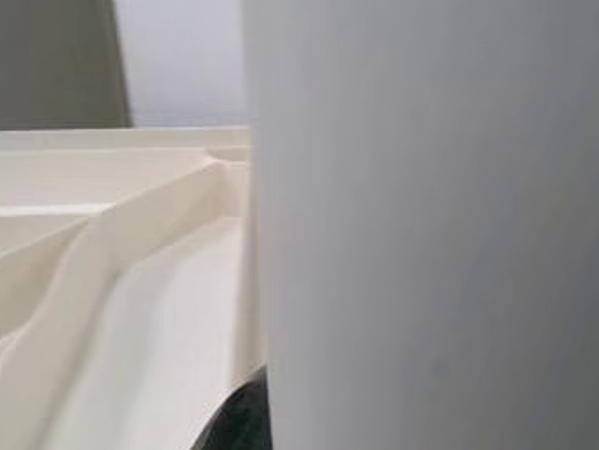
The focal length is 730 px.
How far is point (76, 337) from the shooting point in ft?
1.040

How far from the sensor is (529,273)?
0.048 meters

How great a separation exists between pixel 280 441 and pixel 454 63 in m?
0.032

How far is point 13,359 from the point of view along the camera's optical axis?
262 millimetres

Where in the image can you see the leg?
(565, 285)

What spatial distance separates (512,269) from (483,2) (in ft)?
0.057

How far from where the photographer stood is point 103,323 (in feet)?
1.117

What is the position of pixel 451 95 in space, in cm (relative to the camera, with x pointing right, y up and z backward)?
(1.0, 0.8, -4.7)

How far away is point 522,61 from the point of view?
45 mm

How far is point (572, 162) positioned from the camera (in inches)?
1.81

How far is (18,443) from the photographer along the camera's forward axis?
251 millimetres

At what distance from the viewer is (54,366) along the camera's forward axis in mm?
291

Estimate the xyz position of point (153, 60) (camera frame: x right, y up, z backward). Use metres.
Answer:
(-0.106, 0.121, -0.576)
